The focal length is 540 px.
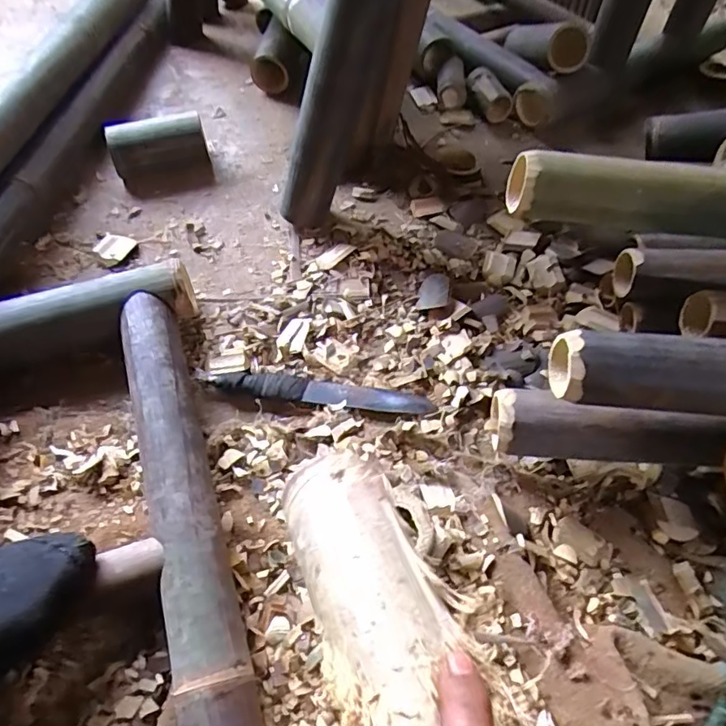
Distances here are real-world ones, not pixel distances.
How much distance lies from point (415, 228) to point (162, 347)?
15.91 inches

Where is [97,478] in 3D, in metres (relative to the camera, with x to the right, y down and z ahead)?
(-0.284, 0.123, 0.575)

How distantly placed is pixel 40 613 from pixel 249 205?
60.6 centimetres

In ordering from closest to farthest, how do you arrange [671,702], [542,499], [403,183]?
[671,702]
[542,499]
[403,183]

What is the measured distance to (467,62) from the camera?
3.235 feet

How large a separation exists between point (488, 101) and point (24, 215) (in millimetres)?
731

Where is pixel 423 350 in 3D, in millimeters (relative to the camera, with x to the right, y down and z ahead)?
(75, -16, 670)

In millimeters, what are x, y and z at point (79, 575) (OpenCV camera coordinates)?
(-237, 177, 450)

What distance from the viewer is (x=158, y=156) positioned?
0.82 meters

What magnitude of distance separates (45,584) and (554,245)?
696 millimetres

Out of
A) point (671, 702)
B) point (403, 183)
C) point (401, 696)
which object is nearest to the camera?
point (401, 696)

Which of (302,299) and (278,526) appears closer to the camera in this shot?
(278,526)

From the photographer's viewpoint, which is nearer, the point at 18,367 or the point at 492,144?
the point at 18,367

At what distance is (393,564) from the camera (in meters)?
0.28

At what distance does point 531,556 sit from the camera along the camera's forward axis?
0.52m

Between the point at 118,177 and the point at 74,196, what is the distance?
0.08m

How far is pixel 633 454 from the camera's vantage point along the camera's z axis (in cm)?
51.9

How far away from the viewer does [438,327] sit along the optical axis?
2.235 feet

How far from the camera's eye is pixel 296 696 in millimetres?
470

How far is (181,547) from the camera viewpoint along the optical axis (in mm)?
485

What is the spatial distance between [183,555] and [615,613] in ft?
1.31

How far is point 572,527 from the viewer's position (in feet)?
1.78
